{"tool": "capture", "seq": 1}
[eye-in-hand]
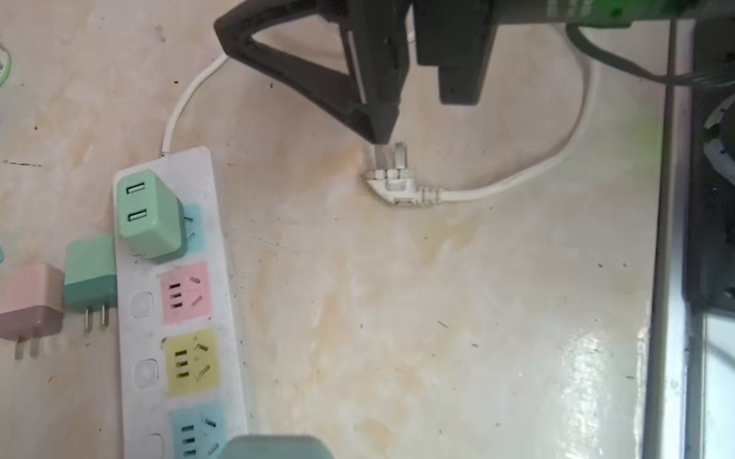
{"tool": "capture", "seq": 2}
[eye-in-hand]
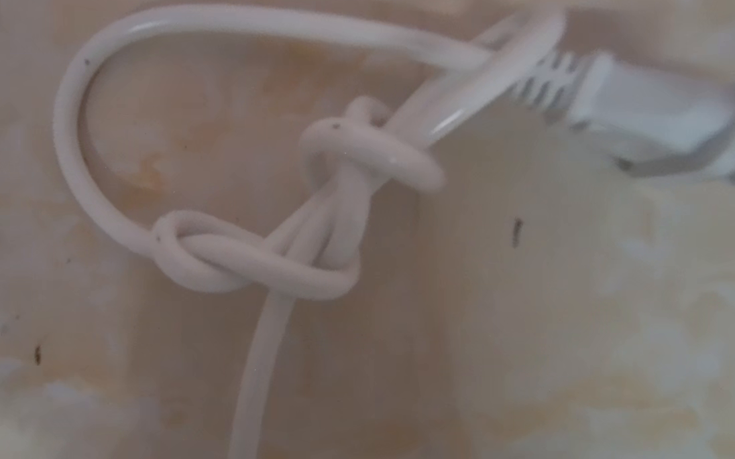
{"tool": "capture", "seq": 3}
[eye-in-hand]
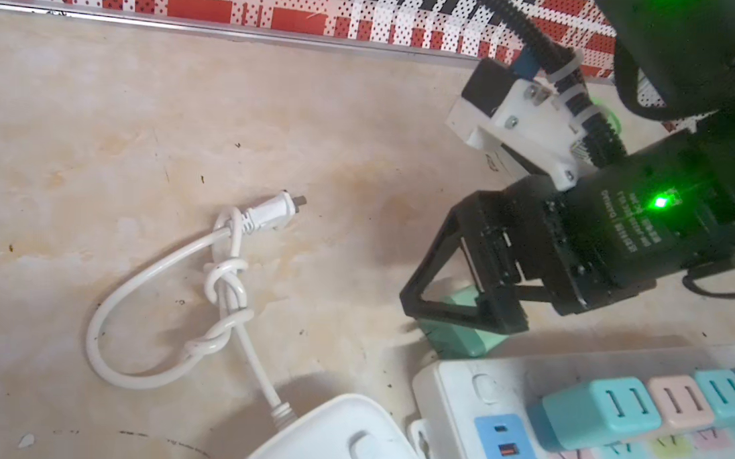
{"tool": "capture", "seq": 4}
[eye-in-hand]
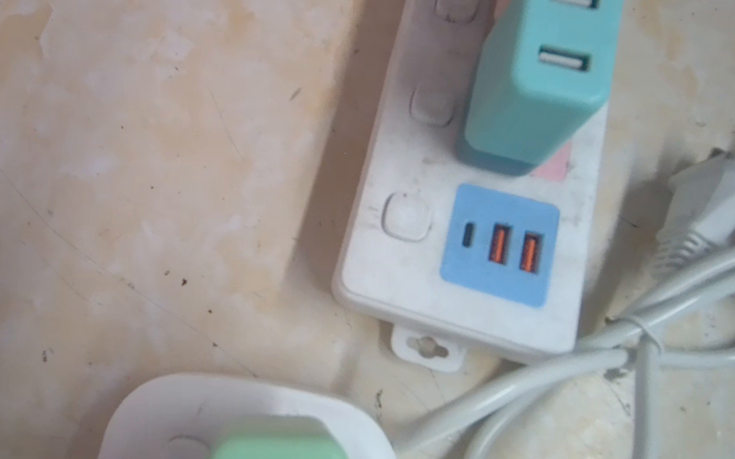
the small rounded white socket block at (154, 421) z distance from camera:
0.135 metres
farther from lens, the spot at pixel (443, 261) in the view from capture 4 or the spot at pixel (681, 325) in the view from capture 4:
The spot at pixel (681, 325) in the view from capture 4
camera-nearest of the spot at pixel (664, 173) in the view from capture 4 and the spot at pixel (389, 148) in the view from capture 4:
The spot at pixel (389, 148) in the view from capture 4
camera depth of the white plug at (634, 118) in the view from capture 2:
0.104 metres
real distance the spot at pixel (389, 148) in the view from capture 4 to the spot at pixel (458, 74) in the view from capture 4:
0.037 metres
